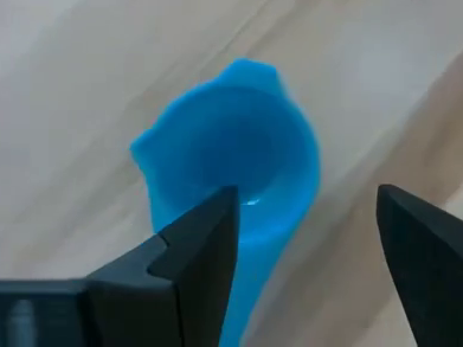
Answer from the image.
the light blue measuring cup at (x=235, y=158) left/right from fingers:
27 millimetres to the left.
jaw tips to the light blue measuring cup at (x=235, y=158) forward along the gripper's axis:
38 millimetres.
